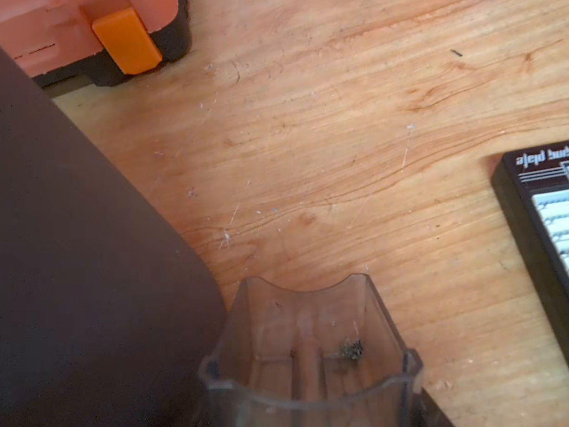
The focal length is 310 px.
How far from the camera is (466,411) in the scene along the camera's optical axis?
11.2 centimetres

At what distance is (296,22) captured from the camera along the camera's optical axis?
27.3 centimetres

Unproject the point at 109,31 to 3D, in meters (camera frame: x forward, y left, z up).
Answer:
(0.255, 0.130, 0.127)

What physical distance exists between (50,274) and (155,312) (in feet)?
0.113

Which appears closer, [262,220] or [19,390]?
[19,390]

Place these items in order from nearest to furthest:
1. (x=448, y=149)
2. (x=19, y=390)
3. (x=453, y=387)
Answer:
(x=19, y=390)
(x=453, y=387)
(x=448, y=149)

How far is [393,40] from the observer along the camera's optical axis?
23.0cm

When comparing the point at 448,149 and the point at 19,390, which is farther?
the point at 448,149

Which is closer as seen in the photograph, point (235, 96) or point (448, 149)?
point (448, 149)

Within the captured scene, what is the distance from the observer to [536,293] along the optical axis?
0.408 ft

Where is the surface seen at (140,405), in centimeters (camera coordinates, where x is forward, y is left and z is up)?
(8.1, 3.6, -4.6)

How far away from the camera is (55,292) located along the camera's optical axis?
0.212ft

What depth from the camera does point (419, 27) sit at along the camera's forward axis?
230 millimetres

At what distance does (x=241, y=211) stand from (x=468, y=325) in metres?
0.130

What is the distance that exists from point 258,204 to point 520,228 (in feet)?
0.443

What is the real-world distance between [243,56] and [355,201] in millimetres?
165

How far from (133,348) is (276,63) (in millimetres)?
223

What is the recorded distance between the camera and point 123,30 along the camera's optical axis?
0.255m

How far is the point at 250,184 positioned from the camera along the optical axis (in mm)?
197

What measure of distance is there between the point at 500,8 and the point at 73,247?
0.289 meters

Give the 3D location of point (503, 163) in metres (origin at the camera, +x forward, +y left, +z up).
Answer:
(0.139, -0.104, 0.022)

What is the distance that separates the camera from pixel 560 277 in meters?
0.110

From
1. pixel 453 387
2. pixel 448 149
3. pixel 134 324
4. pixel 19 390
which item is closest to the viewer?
pixel 19 390
